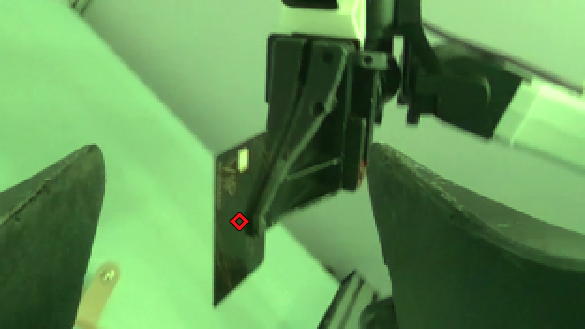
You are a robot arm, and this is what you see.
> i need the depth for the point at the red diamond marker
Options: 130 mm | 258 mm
258 mm
